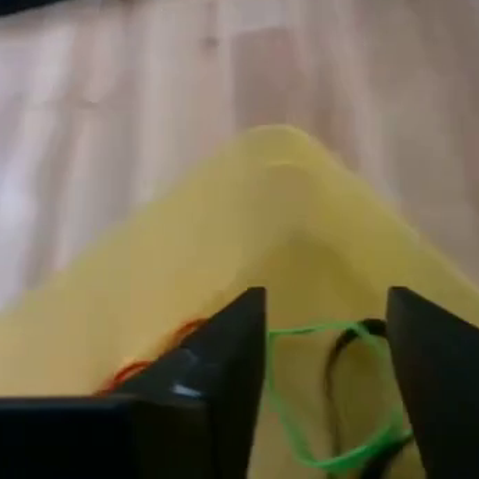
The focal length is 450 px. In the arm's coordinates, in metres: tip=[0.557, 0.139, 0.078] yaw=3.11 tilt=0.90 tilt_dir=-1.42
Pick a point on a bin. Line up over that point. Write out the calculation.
Bin: pixel (263, 217)
Going straight down, the gripper lands at: (365, 380)
Gap right in the image ≈ -0.044 m
Gap up in the image ≈ 0.079 m
Image right, in the arm's axes = (cos(yaw), sin(yaw)) = (cos(3.11), sin(3.11)) = (-1.000, 0.032)
Image up, in the arm's axes = (-sin(yaw), cos(yaw)) = (-0.032, -1.000)
Move = gap right * image right + gap up * image up = -0.044 * (-1.000, 0.032) + 0.079 * (-0.032, -1.000) = (0.041, -0.080) m
Target = tip + move = (0.557, 0.139) + (0.041, -0.080) = (0.598, 0.059) m
Length of the move = sqrt(0.041^2 + (-0.080)^2) = 0.090 m
Lined up before the move (within 0.02 m)? 0.090 >= 0.02, so no
